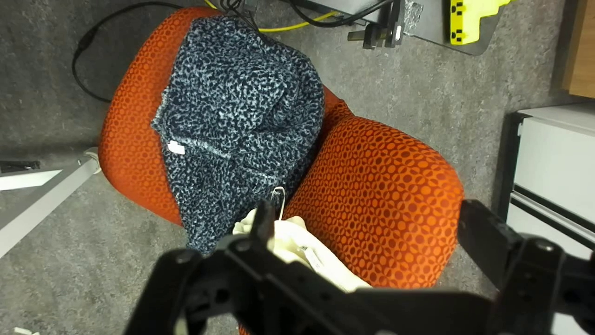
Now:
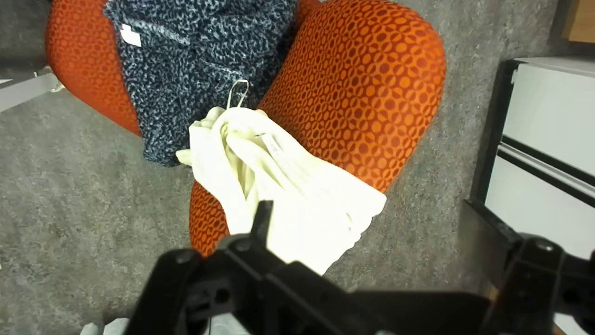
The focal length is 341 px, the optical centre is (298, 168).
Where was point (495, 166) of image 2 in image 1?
[510, 213]
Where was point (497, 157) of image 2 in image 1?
[511, 204]
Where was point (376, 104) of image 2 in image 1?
[408, 238]
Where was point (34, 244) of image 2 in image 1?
[70, 311]
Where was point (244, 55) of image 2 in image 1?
[278, 163]
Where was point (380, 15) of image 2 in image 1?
[403, 156]
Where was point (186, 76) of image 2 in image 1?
[227, 183]
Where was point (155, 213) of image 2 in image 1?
hidden
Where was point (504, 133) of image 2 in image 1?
[515, 182]
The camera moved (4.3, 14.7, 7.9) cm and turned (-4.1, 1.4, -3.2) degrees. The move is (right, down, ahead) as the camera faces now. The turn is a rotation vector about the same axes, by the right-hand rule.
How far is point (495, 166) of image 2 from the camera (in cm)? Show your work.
Same point in image 1: (510, 213)
Lens distortion: small
Without the rotation = (510, 213) rotated by (4.1, -1.4, 3.2) degrees = (495, 199)
Shift in y = 199 - 166 = 33 px
Pixels from centre = 199 - 168 = 31 px
Depth = (focal length * move down - pixels from centre * move ahead) / shift = (341 * 14.7 - 31 * 7.9) / 33 = (5012.7 - 244.9) / 33 = 4767.8 / 33 = 144.5 cm
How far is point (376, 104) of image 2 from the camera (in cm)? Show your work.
Same point in image 1: (408, 238)
Lens distortion: small
Without the rotation = (408, 238) rotated by (4.1, -1.4, 3.2) degrees = (394, 218)
Shift in y = 218 - 104 = 114 px
Pixels from centre = 218 - 168 = 50 px
Depth = (focal length * move down - pixels from centre * move ahead) / shift = (341 * 14.7 - 50 * 7.9) / 114 = (5012.7 - 395) / 114 = 4617.7 / 114 = 40.5 cm
